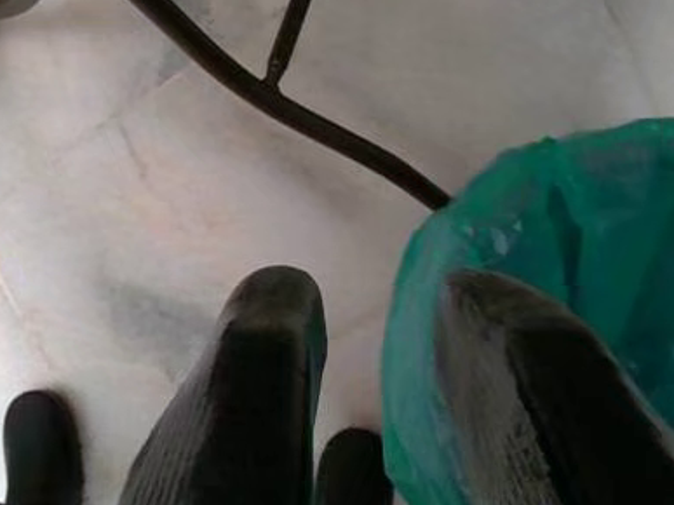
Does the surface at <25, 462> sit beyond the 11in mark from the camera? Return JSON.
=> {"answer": true}
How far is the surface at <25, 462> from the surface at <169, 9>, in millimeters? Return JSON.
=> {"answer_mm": 423}
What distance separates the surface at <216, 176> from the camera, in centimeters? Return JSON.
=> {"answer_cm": 70}
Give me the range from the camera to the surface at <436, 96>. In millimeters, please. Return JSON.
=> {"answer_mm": 711}
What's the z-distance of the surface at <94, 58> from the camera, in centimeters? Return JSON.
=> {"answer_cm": 73}
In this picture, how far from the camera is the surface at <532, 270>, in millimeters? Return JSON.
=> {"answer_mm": 403}
